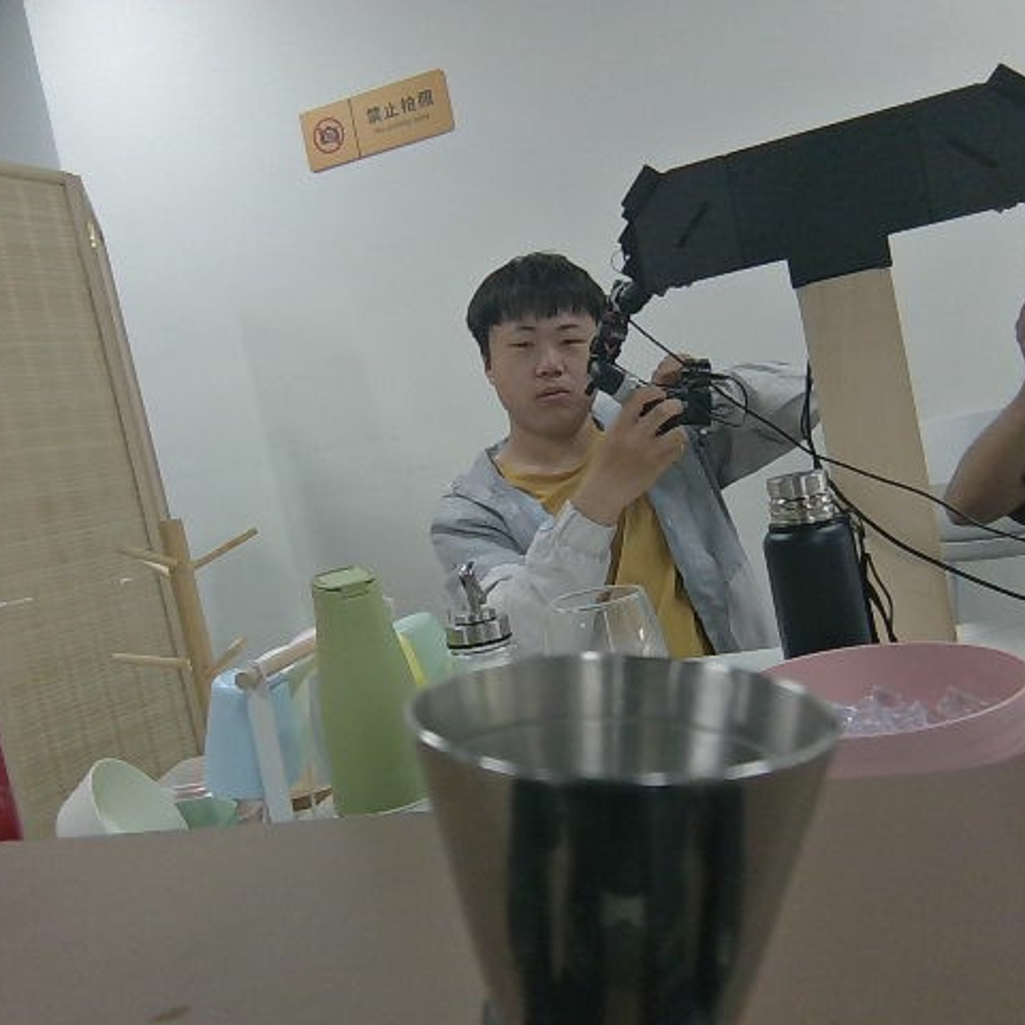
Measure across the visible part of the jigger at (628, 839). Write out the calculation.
Physical size: about 8.1 cm
Edges: (443, 839), (801, 839)
Size in the image = 801 - 443 = 358 px
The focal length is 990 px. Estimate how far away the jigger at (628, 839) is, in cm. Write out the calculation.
Distance = focal length * physical size / size in the image = 990 * 8.1 / 358 = 22.4 cm
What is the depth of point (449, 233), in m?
2.49
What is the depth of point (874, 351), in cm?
101.3
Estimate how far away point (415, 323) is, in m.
2.54
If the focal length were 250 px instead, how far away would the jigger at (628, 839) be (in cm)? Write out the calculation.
Distance = focal length * physical size / size in the image = 250 * 8.1 / 358 = 5.7 cm
